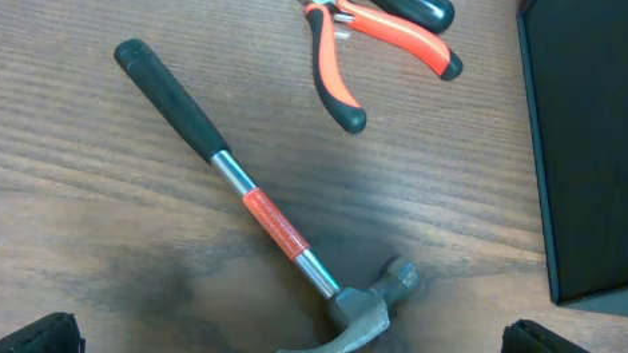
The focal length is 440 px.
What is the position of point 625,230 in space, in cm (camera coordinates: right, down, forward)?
(11.4, 2.0, 16.2)

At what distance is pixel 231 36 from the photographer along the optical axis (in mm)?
237

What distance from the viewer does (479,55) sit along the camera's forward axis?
255 millimetres

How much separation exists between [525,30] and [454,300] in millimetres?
171

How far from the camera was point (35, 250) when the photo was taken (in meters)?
0.174

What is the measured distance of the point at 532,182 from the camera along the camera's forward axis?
22.0 cm

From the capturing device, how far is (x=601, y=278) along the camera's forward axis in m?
0.169

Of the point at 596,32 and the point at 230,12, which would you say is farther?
the point at 230,12

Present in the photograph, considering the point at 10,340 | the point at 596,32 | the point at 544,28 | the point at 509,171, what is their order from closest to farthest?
the point at 10,340 < the point at 596,32 < the point at 509,171 < the point at 544,28

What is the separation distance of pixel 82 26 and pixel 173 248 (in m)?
0.136

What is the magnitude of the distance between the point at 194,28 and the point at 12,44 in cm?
9.3

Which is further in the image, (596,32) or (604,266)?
(596,32)

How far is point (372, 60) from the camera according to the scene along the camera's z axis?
0.242 m

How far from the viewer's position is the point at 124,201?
0.188 metres

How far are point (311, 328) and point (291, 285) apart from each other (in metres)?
0.019

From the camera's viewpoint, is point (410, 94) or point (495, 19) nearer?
point (410, 94)

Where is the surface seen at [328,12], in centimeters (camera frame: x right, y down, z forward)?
(0.7, -9.0, 24.2)

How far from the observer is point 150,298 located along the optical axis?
17.1cm

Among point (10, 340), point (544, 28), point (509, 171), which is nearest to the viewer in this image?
point (10, 340)

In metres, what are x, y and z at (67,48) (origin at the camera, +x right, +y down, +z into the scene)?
(-0.128, -0.066, 0.220)

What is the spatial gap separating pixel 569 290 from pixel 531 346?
0.123m

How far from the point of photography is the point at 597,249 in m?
0.174
